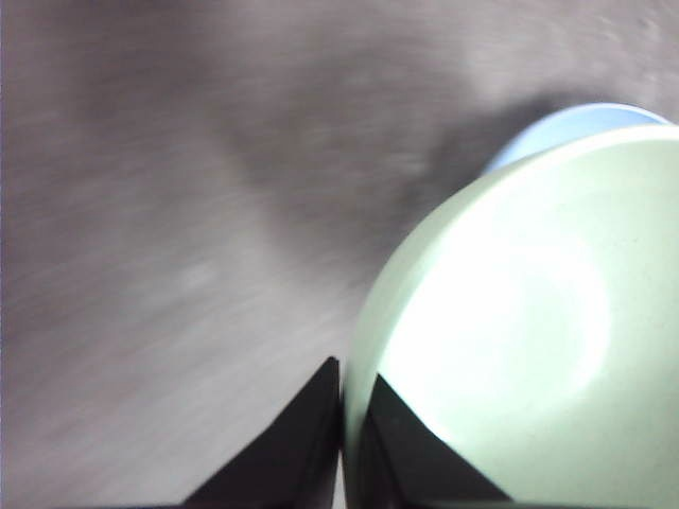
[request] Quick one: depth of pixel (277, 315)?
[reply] Approximately 0.243 m.
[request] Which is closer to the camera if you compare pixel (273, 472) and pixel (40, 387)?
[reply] Pixel (273, 472), I think.
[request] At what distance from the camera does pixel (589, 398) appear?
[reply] 0.163 m.
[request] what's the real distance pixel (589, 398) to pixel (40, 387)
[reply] About 0.224 m apart.
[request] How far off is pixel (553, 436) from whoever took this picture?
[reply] 0.160 m, roughly.
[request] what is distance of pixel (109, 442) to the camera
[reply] Pixel (109, 442) sits about 0.223 m away.
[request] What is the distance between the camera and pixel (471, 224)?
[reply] Maybe 0.091 m.
